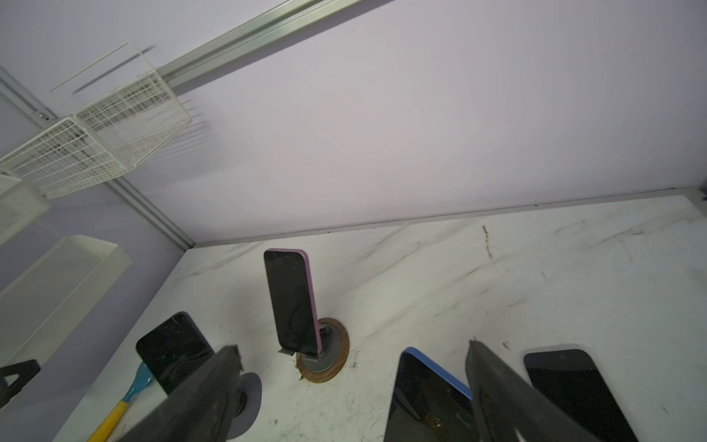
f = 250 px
Aiming the tool tip at the blue-edged phone @ (431, 413) without moving forward requires 6.5 centimeters to the right and 13.2 centimeters down.
The gripper's remaining advance to be level with the blue-edged phone @ (431, 413) is 4.9 centimeters.
